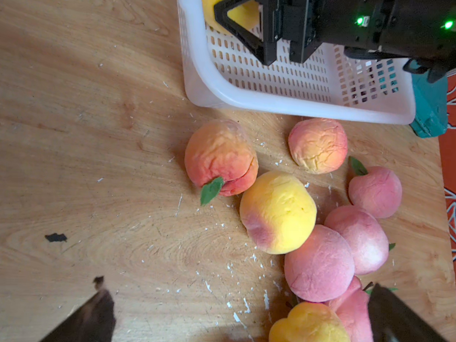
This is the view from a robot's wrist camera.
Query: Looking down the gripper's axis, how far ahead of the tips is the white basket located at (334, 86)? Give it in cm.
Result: Close to 36.6 centimeters.
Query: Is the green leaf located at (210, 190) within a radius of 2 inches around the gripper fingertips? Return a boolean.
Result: False
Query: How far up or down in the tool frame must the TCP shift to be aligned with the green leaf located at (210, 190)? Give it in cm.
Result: You'd move 3.6 centimeters down.
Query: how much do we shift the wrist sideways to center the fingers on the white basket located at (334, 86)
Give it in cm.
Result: Estimate: 17.5 centimeters right.
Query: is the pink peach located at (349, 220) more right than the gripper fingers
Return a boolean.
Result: True
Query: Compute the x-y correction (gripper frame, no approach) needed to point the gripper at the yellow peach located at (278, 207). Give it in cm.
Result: You'd move 4.4 centimeters right and 5.1 centimeters down.
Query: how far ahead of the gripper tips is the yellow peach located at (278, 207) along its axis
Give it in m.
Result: 0.127 meters more.
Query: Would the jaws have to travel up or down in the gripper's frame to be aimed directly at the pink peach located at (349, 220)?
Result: It's down in the gripper's frame.
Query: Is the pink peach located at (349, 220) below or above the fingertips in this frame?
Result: The pink peach located at (349, 220) appears above the fingertips in the frame.
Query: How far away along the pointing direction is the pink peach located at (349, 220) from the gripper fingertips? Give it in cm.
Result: About 18.2 centimeters, forward only.
